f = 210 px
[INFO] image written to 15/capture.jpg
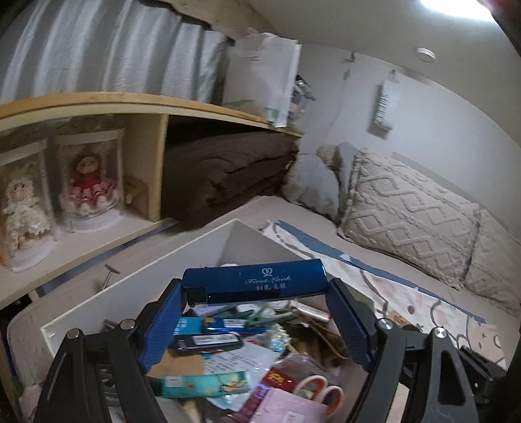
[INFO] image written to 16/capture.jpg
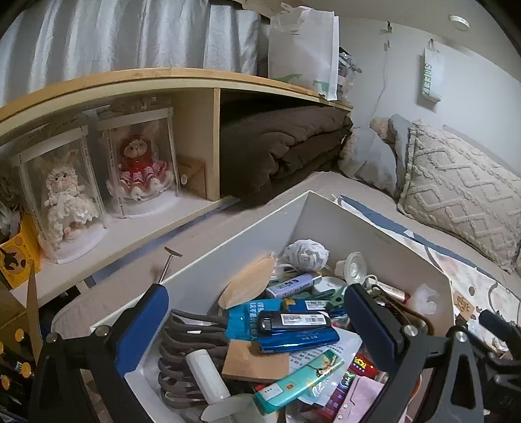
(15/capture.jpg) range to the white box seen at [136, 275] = 168 mm
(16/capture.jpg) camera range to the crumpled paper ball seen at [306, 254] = 267 mm
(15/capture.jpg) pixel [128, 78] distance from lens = 456 mm
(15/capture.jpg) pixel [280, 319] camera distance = 257 mm
